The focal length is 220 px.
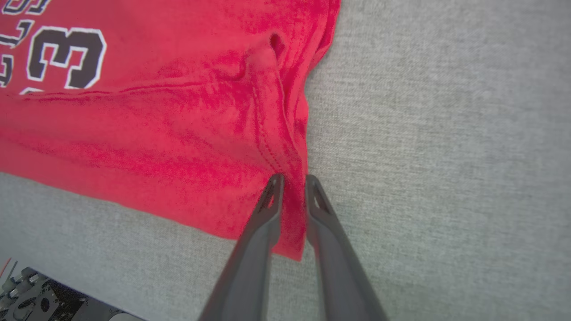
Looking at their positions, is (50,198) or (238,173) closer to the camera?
(238,173)

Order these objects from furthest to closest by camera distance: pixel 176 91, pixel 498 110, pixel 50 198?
pixel 50 198
pixel 176 91
pixel 498 110

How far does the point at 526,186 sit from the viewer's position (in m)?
0.093

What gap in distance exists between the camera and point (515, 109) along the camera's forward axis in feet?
0.314

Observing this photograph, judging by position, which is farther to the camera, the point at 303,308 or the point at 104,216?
the point at 104,216

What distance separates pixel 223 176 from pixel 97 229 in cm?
10.1

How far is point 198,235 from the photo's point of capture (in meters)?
0.125

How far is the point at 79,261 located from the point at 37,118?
0.104 metres

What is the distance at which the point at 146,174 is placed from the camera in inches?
5.10

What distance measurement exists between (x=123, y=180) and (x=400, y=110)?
0.161 meters

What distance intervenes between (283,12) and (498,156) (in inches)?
4.95

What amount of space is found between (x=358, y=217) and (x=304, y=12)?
0.109 m

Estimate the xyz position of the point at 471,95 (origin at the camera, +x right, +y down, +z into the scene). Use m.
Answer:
(0.088, -0.031, 0.100)

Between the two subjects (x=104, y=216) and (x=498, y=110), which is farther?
(x=104, y=216)

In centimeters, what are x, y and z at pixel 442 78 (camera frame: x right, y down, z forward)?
(7.6, -3.9, 10.3)

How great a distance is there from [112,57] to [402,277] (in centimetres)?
21.0

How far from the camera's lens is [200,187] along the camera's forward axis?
12.1 centimetres

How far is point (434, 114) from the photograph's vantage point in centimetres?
10.2

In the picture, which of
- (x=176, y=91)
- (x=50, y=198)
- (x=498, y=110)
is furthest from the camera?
(x=50, y=198)

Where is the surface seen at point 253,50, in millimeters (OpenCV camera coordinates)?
(-16, -57, 113)

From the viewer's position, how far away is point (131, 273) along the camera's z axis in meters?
0.137

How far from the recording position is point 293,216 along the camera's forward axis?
0.357 feet

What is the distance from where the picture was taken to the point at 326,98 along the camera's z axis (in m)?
0.113
